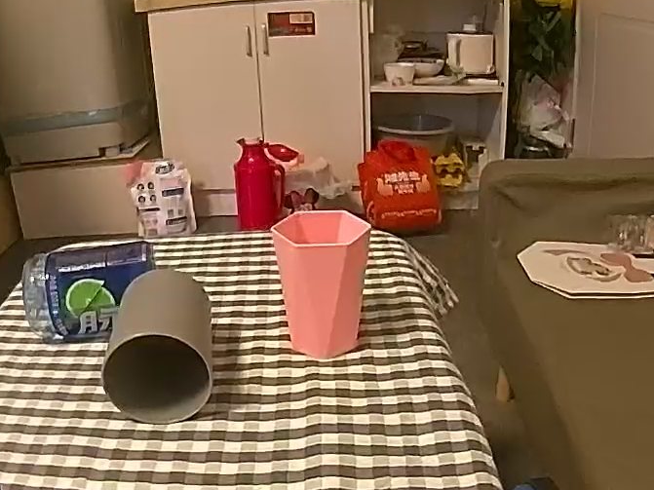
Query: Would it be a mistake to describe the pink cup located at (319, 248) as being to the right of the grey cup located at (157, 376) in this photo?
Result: no
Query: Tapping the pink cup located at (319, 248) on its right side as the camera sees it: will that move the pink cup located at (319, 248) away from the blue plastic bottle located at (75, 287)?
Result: no
